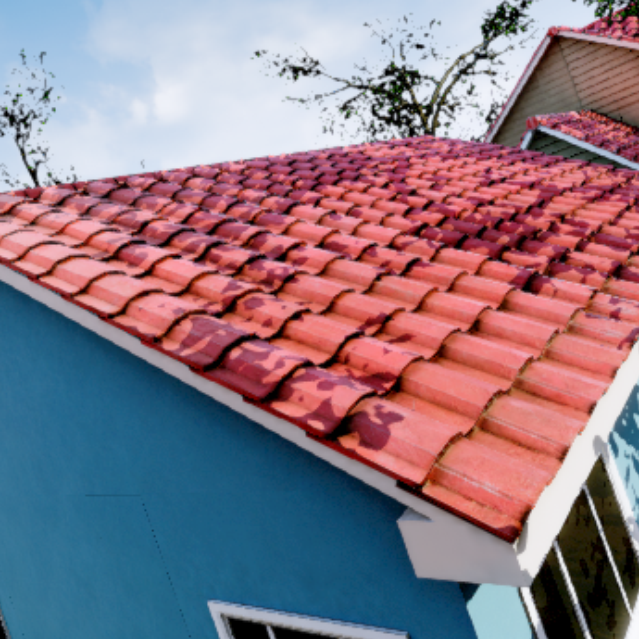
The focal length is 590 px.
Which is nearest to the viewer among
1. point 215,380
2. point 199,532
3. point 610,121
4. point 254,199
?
point 215,380

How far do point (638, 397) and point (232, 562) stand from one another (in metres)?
4.28

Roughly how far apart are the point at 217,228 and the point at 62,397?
6.93ft

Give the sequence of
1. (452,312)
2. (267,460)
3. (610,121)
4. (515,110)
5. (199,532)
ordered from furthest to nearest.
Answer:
(515,110) → (610,121) → (199,532) → (452,312) → (267,460)

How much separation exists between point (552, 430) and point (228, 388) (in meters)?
1.88

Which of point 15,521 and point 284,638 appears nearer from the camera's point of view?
point 284,638

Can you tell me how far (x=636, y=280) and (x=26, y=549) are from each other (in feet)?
24.0

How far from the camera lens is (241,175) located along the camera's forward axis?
865 centimetres

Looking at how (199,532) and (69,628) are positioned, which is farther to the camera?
(69,628)

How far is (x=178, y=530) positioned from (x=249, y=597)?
0.81m

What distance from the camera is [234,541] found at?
475 centimetres

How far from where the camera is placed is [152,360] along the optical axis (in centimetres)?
418

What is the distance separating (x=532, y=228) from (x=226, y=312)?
3979 millimetres

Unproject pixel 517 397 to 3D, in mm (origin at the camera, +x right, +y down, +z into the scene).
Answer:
(1253, 467, 3732)

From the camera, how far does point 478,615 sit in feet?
11.5

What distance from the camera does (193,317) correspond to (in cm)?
422

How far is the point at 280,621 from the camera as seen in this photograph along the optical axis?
4.61 meters

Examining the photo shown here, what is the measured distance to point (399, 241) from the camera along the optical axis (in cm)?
607

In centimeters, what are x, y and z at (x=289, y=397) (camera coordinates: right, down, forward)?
(-15, 42, 355)

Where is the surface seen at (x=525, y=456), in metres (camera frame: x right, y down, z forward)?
(1.10, 0.71, 3.20)

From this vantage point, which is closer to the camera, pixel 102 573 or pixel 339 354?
pixel 339 354

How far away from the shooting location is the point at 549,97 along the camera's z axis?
18.6 metres

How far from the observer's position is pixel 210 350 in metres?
3.92
